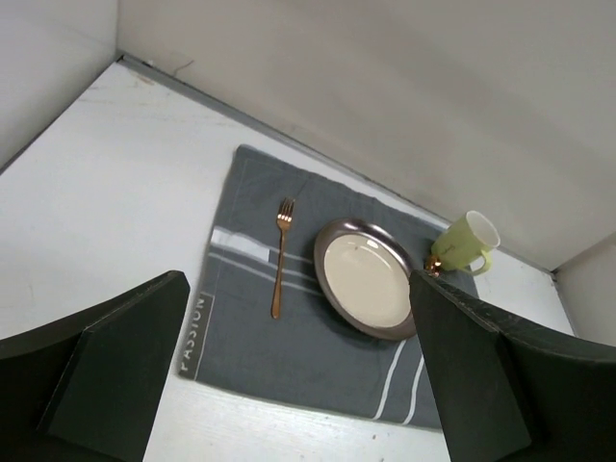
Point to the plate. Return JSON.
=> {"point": [369, 287]}
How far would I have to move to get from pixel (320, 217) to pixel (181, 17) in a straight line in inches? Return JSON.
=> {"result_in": 15.8}
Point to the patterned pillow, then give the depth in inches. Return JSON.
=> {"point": null, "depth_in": null}
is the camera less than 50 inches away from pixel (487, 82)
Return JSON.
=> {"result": true}
